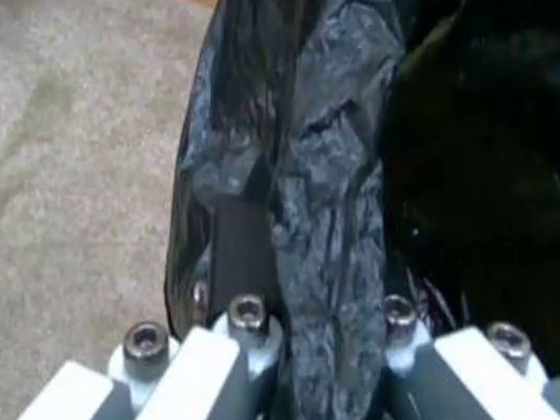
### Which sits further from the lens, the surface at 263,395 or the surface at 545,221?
the surface at 545,221

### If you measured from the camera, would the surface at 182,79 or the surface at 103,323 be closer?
the surface at 103,323

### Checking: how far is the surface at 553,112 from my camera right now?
8.4 inches

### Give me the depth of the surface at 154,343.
3.7 inches

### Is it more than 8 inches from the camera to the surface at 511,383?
no

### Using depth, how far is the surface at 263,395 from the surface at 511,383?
1.7 inches

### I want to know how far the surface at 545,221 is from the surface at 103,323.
13.9 inches

